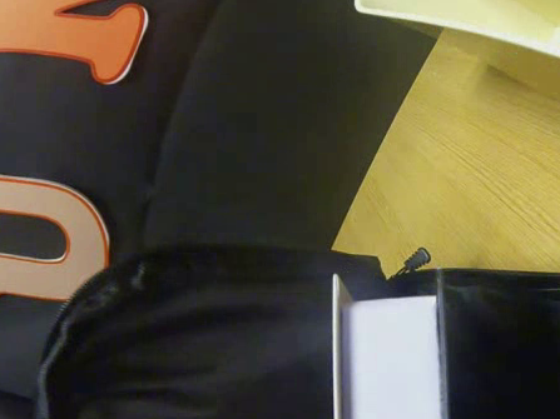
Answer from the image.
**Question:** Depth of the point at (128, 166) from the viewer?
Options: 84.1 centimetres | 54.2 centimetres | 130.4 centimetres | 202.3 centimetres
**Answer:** 54.2 centimetres

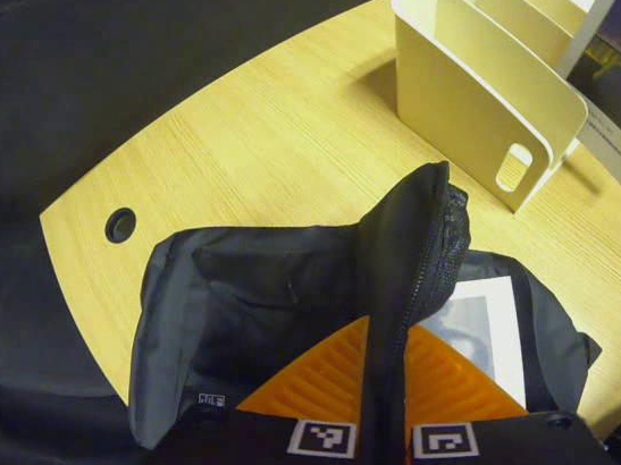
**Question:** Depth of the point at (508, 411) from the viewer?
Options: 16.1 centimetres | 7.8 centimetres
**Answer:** 7.8 centimetres

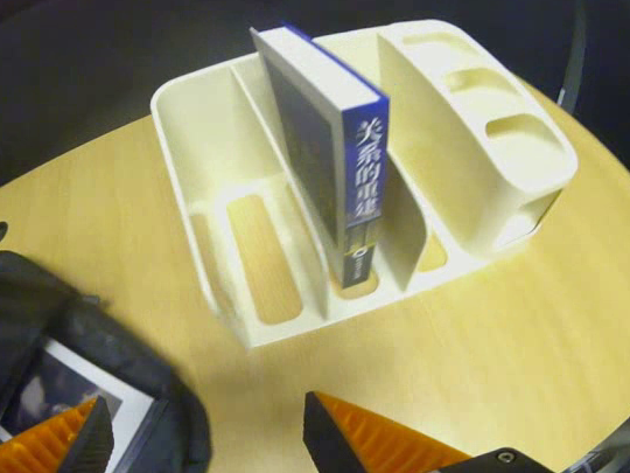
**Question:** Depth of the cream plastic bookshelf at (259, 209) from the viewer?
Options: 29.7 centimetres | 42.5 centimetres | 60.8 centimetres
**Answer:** 42.5 centimetres

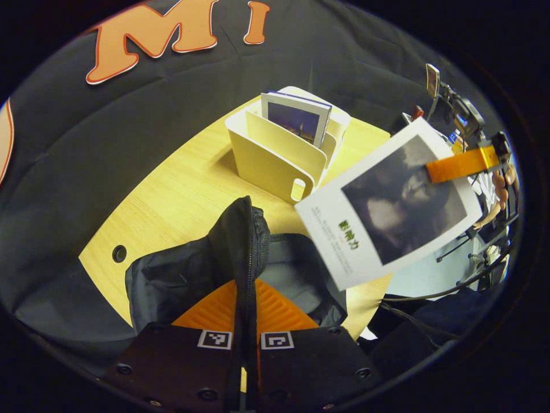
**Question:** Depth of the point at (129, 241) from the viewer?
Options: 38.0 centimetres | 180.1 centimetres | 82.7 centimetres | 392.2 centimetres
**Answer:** 38.0 centimetres

